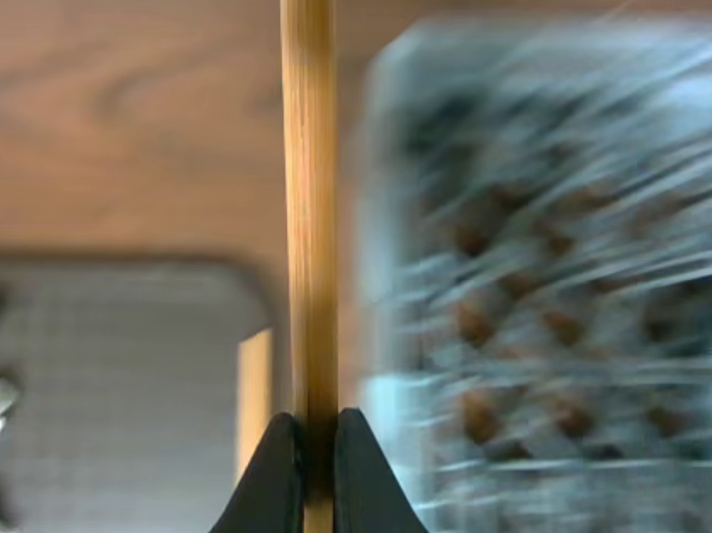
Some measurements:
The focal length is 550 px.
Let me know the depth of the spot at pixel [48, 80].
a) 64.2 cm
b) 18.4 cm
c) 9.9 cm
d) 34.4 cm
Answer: d
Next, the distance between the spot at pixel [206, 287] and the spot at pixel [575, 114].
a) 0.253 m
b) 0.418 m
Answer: a
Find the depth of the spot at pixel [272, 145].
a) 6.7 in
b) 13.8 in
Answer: b
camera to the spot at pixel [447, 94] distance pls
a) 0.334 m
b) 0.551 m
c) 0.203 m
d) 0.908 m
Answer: a
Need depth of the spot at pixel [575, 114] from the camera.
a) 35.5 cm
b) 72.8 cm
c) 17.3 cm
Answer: a
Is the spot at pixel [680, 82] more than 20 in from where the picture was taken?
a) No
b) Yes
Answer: a
